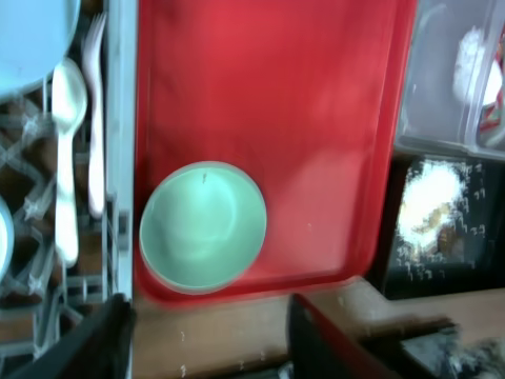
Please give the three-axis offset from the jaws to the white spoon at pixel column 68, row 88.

10.9 centimetres left, then 2.7 centimetres up, then 19.7 centimetres forward

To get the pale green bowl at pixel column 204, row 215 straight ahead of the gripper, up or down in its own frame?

down

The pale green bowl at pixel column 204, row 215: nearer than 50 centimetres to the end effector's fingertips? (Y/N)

Y

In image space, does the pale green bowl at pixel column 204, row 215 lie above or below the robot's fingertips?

above

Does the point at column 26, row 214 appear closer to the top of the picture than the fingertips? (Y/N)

Y

